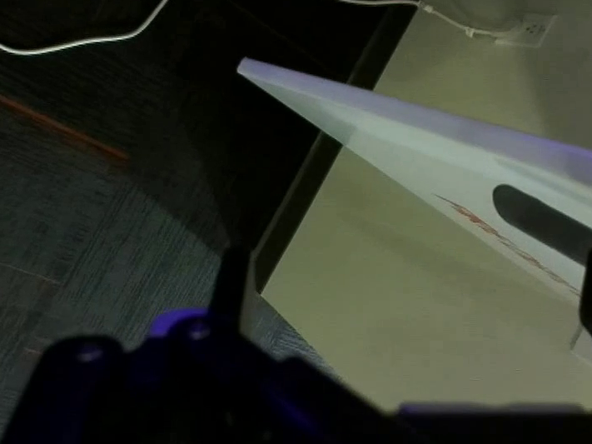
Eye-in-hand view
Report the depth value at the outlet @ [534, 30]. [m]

Approx. 1.16 m

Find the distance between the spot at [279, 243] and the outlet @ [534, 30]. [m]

Approx. 0.78 m

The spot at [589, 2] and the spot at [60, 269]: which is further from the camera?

The spot at [60, 269]

